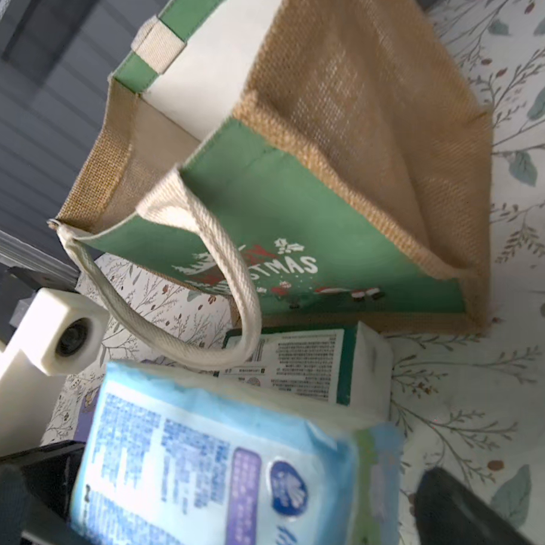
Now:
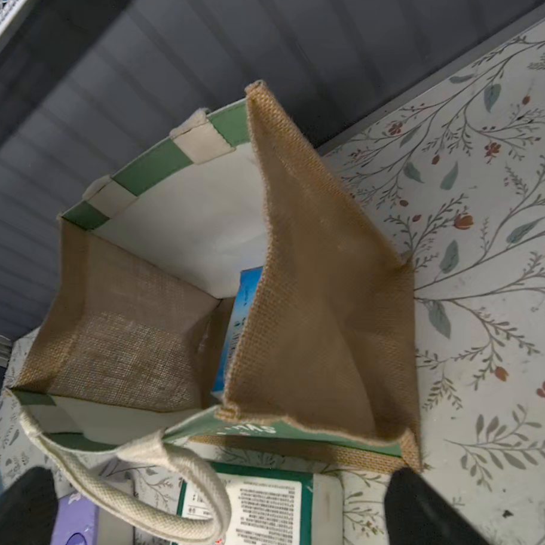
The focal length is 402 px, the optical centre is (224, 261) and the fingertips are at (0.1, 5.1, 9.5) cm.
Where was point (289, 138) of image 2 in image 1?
out of view
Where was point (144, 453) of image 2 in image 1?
[161, 193]
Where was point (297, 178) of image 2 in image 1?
out of view
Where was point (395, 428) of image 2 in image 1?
[458, 264]
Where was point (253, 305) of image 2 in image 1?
[281, 9]
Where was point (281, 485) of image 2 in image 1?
[321, 334]
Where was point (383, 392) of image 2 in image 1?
[444, 237]
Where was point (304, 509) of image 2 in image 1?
[345, 352]
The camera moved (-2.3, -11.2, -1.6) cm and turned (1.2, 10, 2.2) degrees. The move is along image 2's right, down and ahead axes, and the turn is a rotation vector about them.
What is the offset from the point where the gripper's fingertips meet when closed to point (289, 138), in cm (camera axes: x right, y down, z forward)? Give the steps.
Same point in image 1: out of view, so can't triangulate
Estimated depth: about 25.7 cm
Right of the camera: about 4.2 cm
Down from the camera: about -7.4 cm
Offset = (right, down, depth) - fingertips = (4.2, -7.4, 25.7) - (0.1, 5.1, 9.5) = (4.1, -12.5, 16.2) cm
Between the fingers? no
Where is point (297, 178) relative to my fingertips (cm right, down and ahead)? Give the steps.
Same point in image 1: out of view, so can't triangulate
Estimated depth: about 26.9 cm
Right of the camera: about 4.9 cm
Down from the camera: about -5.2 cm
Offset = (right, down, depth) - fingertips = (4.9, -5.2, 26.9) - (0.1, 5.1, 9.5) = (4.8, -10.3, 17.4) cm
Between the fingers? no
